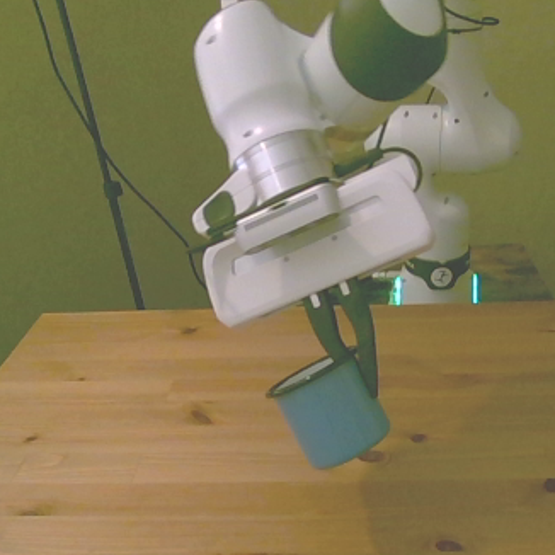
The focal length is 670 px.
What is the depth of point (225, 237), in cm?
56.7
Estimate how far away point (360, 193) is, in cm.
55.0
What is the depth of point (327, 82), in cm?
56.4
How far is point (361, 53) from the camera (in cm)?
51.8
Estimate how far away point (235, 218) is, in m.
0.561
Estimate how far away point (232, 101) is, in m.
0.546
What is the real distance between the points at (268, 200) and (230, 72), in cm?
10.8
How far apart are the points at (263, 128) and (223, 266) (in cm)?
11.9
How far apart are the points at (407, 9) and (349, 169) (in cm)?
12.8
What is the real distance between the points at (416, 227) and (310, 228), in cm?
8.9
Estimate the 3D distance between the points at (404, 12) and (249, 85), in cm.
13.4
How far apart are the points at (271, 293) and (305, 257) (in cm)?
4.2
